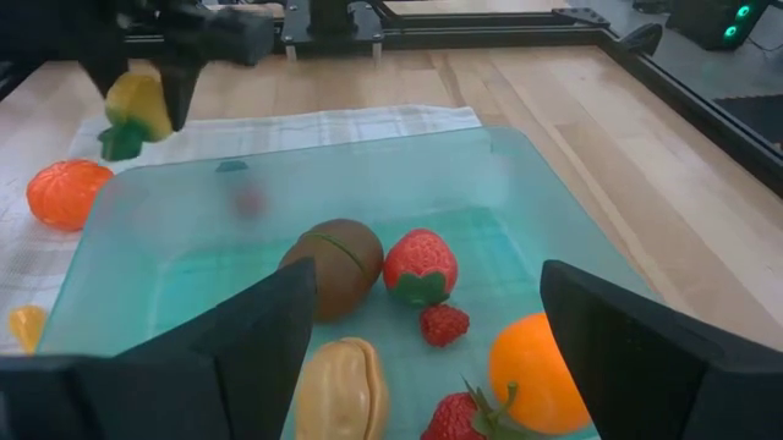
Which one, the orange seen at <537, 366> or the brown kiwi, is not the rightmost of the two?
The brown kiwi.
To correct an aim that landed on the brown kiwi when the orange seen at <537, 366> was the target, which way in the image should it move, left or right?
Right.
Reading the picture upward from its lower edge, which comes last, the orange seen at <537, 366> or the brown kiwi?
The brown kiwi.
